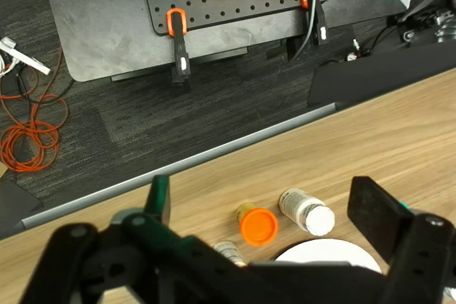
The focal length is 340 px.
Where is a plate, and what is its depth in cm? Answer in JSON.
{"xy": [329, 251], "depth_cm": 50.2}
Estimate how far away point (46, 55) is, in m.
1.477
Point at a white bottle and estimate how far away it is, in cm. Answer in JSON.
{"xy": [305, 213], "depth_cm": 43.4}
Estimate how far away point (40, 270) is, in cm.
9.0
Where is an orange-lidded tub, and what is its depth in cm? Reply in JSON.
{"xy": [258, 227], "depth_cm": 45.1}
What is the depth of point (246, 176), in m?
0.495
